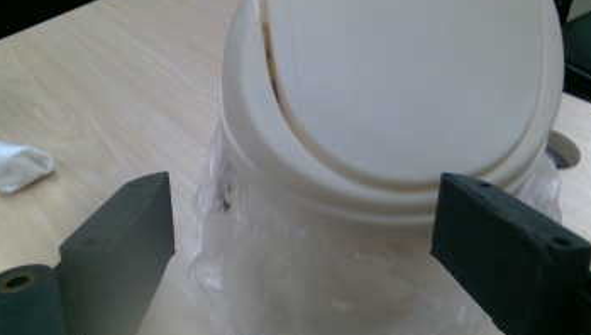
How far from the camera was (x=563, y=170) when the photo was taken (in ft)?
1.02

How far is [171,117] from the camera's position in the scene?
34.4cm

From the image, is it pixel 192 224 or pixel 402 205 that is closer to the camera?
pixel 402 205

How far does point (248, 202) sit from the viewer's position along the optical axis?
0.16 m

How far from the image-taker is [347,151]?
4.74 inches

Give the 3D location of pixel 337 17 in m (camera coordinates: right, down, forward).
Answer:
(0.014, -0.051, 0.126)

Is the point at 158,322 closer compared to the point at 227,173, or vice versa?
the point at 227,173

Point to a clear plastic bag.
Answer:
[310,290]

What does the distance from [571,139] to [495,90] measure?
26.5cm

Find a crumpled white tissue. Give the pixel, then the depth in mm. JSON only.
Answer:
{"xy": [16, 164], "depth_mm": 265}

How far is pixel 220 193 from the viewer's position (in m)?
0.17

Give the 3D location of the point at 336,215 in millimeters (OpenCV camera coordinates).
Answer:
(13, 16, 125)

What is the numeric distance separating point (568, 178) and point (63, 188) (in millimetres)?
405

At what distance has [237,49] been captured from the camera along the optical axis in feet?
0.42

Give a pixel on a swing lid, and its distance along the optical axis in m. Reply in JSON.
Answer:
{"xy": [395, 95], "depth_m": 0.126}

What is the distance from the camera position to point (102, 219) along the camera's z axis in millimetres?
73

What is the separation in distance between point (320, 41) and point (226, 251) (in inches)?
4.36

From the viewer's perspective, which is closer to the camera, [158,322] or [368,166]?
[368,166]

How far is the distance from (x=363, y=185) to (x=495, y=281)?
0.05 m

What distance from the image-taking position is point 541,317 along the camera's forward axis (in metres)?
0.07
